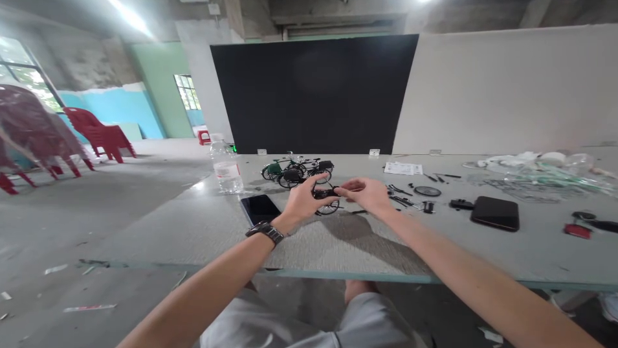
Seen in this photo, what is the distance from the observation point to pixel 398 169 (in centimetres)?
78.1

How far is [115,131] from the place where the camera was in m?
3.343

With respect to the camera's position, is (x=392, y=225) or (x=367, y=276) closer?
(x=367, y=276)

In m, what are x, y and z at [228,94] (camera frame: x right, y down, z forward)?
(-0.352, -0.457, 0.896)

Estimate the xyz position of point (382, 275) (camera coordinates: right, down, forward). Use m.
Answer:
(0.115, 0.209, 0.304)

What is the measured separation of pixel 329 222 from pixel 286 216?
0.115m

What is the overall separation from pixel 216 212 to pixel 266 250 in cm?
23.9

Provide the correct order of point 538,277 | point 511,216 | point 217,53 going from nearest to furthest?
point 538,277 < point 511,216 < point 217,53

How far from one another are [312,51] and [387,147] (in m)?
0.612

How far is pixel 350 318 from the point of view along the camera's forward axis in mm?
467

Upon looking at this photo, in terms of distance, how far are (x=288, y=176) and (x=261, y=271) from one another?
1.099ft

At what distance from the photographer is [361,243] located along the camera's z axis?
370 mm

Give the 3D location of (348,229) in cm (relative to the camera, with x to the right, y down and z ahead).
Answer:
(8.1, 15.2, 41.3)

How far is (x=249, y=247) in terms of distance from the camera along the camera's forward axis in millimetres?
301

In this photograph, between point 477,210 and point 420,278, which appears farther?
point 477,210

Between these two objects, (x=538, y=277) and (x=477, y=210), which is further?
(x=477, y=210)

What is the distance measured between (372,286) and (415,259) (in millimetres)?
488

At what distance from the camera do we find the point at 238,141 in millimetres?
1029

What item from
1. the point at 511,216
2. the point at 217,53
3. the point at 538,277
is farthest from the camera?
the point at 217,53

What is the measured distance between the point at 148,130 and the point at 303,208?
23.861 feet

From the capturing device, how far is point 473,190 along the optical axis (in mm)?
605

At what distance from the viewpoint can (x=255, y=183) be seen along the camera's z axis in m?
0.662

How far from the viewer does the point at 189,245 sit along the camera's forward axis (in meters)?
0.371
